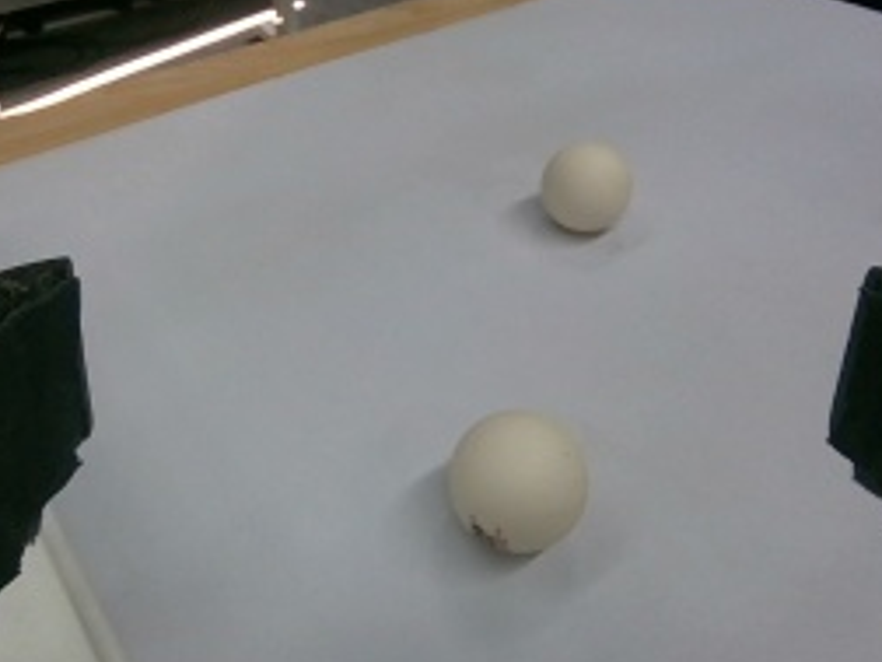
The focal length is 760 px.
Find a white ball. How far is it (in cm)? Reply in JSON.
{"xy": [519, 478], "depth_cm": 20.5}
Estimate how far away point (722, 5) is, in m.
0.565
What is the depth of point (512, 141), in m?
0.411
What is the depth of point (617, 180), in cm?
33.0
